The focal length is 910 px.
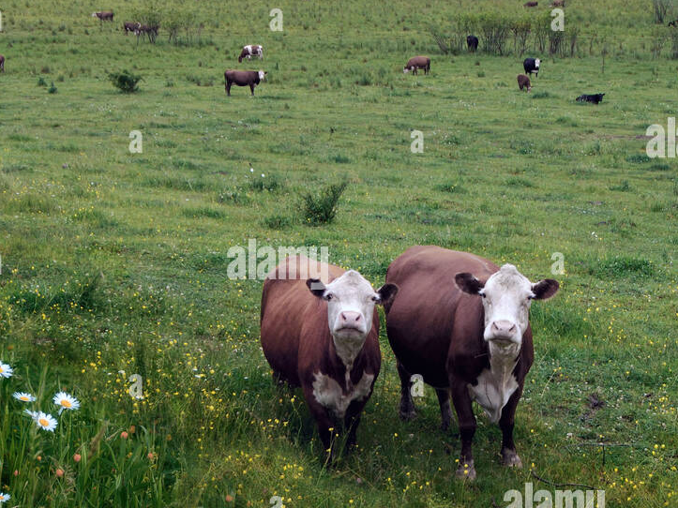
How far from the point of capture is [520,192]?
18.9m

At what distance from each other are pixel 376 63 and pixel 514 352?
32702mm

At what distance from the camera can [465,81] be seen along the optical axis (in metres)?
34.9

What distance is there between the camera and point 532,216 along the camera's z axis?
16921 millimetres

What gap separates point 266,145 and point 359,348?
16.3 meters

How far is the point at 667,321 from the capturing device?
11327mm

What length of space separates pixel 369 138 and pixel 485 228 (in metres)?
9.50

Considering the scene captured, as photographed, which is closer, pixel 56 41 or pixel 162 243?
pixel 162 243

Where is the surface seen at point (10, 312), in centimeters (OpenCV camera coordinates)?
(-319, 57, 868)

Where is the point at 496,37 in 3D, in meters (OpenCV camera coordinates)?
(7.13, -9.81, 42.89)

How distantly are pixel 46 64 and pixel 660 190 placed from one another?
26245mm

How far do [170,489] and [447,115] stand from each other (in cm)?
2372

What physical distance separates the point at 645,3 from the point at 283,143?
40.9 metres

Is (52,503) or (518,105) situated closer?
(52,503)

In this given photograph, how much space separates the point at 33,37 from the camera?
42958 millimetres

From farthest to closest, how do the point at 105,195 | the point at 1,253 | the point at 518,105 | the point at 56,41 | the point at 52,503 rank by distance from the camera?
the point at 56,41 > the point at 518,105 > the point at 105,195 > the point at 1,253 > the point at 52,503

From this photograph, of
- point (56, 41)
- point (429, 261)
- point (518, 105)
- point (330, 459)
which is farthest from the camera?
point (56, 41)

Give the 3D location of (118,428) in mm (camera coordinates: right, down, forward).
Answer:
(-1451, 1151, 5885)

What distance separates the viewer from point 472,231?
15.3 m

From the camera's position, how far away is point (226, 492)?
216 inches

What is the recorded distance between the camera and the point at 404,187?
1887cm

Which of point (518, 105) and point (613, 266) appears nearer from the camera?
point (613, 266)

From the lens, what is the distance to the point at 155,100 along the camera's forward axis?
29.5 m
